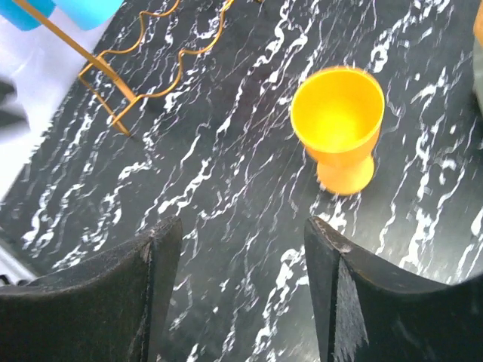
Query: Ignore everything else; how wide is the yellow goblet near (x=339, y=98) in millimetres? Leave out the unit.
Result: 78
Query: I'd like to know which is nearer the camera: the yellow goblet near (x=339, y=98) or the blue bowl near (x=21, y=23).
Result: yellow goblet
